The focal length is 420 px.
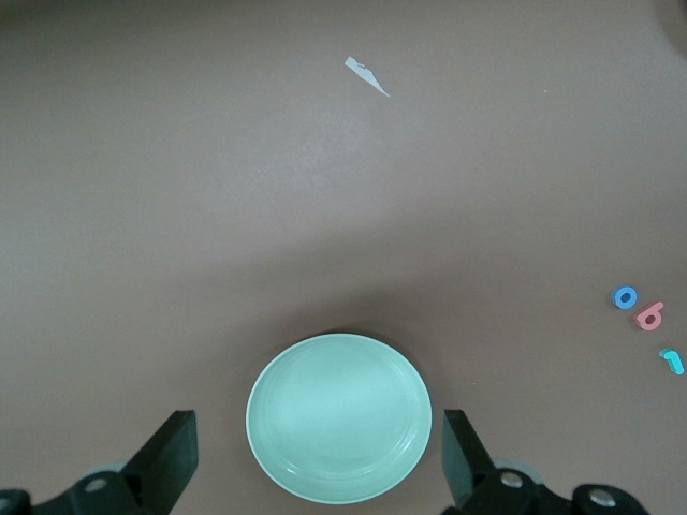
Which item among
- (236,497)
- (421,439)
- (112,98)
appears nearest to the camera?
(112,98)

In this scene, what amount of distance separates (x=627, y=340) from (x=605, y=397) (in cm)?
7.0

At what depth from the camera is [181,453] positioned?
13.6 centimetres

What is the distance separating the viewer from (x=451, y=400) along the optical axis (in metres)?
0.468

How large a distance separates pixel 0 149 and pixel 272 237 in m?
0.280

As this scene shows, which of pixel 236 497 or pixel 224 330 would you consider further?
pixel 236 497

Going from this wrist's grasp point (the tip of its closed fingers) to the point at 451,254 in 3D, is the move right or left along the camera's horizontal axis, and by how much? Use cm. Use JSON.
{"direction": "right", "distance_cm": 12.1}

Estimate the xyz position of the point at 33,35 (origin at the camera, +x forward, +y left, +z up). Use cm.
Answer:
(39.4, 29.8, 21.5)

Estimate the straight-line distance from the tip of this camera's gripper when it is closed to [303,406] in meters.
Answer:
0.312

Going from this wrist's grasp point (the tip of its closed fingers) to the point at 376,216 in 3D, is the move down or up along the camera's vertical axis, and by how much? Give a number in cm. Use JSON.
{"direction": "up", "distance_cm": 11.0}

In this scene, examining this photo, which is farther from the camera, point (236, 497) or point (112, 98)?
point (236, 497)

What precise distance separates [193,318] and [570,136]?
43.7 centimetres

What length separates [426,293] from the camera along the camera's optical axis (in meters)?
0.447

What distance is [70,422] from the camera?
1.499 ft

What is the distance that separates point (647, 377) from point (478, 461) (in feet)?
1.563

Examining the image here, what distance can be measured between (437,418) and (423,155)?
0.959ft

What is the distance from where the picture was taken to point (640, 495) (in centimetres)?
49.4

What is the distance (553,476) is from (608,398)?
0.113 meters

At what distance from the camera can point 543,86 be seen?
41.7 cm

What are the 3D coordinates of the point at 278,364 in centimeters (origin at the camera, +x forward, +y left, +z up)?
(43.9, 7.2, -10.8)

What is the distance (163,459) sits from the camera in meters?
0.123

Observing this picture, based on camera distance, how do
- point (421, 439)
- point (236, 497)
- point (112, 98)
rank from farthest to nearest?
1. point (236, 497)
2. point (421, 439)
3. point (112, 98)

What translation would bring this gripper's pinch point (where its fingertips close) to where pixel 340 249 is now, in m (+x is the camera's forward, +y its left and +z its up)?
(0.272, -0.004, 0.076)

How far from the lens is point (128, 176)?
417 mm

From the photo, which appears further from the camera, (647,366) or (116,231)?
(647,366)

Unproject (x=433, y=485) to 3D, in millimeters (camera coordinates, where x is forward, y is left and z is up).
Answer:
(484, -101, -262)

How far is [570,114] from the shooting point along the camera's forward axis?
0.422m
